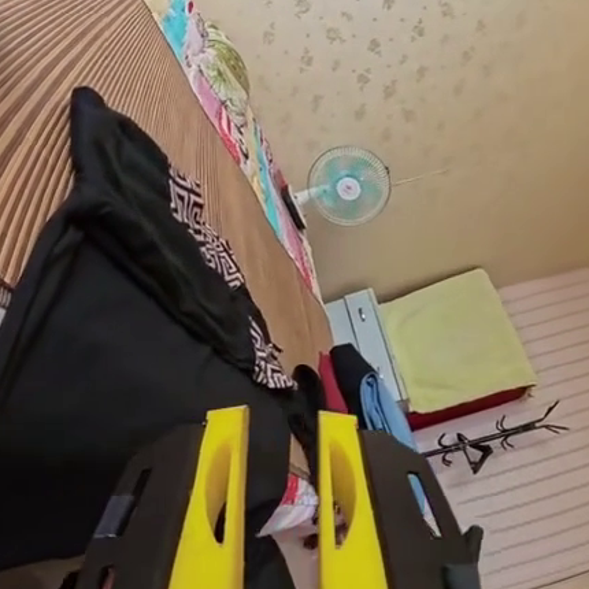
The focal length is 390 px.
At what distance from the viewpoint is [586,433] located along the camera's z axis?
260.7 cm

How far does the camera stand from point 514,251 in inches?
126.53

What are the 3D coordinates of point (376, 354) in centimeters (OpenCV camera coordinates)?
(61.5, 43.2, 287.5)

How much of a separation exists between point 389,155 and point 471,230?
1.05 metres

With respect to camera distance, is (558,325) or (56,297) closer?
(56,297)

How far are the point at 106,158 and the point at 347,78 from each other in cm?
197.4

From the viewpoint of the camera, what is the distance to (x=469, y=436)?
9.214ft

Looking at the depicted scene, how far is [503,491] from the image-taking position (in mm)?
2539

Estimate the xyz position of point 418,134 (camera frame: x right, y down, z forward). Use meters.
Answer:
(0.738, -1.016, 2.315)

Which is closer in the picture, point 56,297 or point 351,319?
point 56,297

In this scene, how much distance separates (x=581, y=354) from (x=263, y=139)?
10.420 ft

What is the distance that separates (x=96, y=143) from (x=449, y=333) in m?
3.05

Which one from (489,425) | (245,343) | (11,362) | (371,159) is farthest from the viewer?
(489,425)

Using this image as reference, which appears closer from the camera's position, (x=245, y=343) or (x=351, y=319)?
(x=245, y=343)

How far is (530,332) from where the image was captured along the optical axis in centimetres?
323.9

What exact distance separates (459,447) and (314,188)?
2.13 meters

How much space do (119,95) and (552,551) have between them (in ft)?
11.73

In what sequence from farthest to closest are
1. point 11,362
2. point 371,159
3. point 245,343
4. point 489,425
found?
point 489,425
point 371,159
point 245,343
point 11,362

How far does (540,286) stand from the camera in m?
3.49

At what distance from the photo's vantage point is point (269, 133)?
2154 mm

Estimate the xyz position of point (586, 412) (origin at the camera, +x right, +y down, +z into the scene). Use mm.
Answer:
(2551, 824, 2703)

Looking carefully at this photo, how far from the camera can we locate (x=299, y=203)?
227.1 centimetres

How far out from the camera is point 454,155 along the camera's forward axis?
2455 mm
